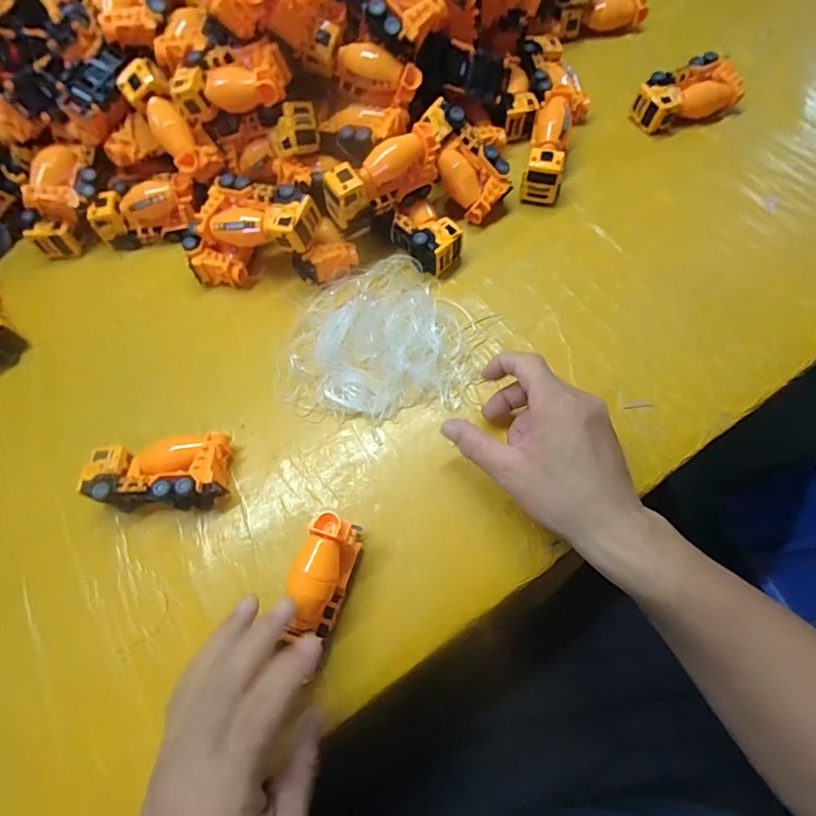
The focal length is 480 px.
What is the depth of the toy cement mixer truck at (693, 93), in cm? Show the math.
Edge pixels: (629, 118), (739, 76)
True size ≈ 12.3 cm
Size in the image = √((739 − 629)² + (118 − 76)²) = 118 px
Distance = focal length × true size / size in the image = 480 × 12.3 / 118 = 50.0 cm
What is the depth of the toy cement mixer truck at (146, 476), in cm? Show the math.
Edge pixels: (81, 474), (231, 472)
True size ≈ 11.7 cm
Size in the image = √((231 − 81)² + (474 − 472)²) = 150 px
Distance = focal length × true size / size in the image = 480 × 11.7 / 150 = 37.4 cm
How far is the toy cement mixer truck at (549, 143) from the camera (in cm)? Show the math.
Edge pixels: (561, 94), (537, 206)
True size ≈ 11.2 cm
Size in the image = √((561 − 537)² + (206 − 94)²) = 115 px
Distance = focal length × true size / size in the image = 480 × 11.2 / 115 = 46.7 cm
